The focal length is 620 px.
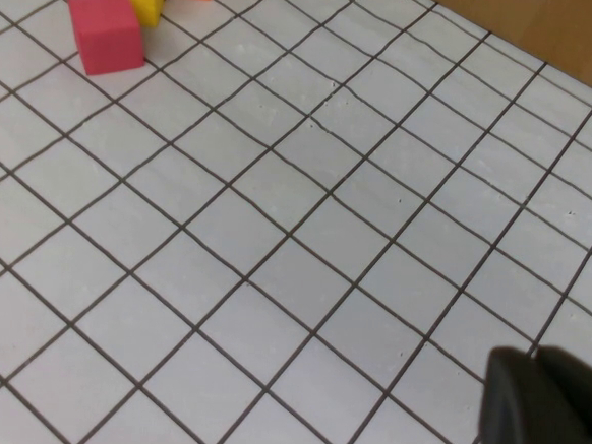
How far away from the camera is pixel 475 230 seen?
1.248 ft

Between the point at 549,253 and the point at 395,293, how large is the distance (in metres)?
0.105

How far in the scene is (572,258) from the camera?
380 millimetres

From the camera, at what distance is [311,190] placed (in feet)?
1.238

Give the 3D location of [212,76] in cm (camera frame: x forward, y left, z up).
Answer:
(41.5, 5.6, 9.8)

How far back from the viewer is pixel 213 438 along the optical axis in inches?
11.53

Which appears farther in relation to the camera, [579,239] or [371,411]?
[579,239]

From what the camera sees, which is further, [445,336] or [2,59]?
[2,59]

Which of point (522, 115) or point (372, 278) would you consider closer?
point (372, 278)

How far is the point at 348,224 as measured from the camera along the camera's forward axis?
369 millimetres

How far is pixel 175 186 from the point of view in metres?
0.364

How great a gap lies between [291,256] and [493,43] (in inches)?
9.80

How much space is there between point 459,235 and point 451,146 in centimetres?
6.9

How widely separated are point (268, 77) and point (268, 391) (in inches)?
8.50

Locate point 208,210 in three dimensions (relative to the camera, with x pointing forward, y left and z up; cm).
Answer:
(35.8, 5.1, 0.7)

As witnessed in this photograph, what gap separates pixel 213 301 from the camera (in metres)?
0.329

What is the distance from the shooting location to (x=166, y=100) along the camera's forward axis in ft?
1.307
